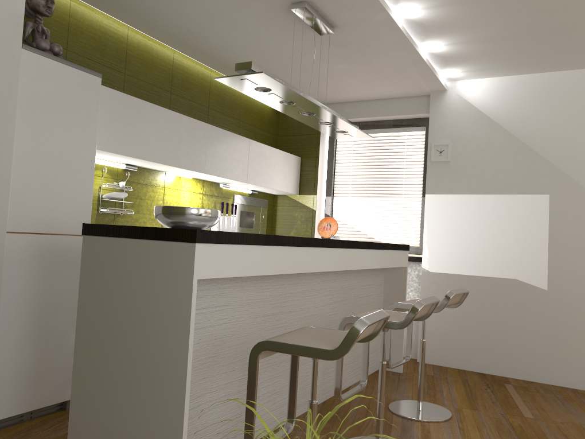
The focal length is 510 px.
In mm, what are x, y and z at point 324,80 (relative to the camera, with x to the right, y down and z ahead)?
(312, -1340, 4892)

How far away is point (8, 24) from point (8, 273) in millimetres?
1314

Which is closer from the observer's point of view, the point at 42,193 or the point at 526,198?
the point at 42,193

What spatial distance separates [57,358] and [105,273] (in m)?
1.13

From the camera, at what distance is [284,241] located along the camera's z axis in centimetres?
258

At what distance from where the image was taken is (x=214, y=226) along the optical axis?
4.84 metres

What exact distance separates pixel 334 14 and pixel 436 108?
1959 millimetres

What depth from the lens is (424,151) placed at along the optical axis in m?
5.37

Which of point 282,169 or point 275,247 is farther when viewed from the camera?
point 282,169

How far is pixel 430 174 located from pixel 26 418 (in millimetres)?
3904

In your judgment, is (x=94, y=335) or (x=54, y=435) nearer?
(x=94, y=335)

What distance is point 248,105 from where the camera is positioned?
17.9 ft

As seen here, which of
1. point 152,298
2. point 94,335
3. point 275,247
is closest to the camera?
point 152,298

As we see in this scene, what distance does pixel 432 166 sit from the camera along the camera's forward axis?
5013 millimetres

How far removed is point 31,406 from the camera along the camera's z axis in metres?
2.86

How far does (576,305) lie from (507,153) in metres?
1.45

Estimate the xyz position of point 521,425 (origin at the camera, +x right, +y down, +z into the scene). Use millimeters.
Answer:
(1488, 1340, 3310)

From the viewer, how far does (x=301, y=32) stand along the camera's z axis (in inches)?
150

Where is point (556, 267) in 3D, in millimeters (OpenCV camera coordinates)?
(2303, 420, 4436)

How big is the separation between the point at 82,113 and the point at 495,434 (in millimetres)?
3195

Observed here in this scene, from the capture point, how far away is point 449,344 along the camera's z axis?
4.82 m

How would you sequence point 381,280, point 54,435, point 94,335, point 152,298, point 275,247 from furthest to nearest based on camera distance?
point 381,280
point 54,435
point 275,247
point 94,335
point 152,298

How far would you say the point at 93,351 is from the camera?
2218 millimetres
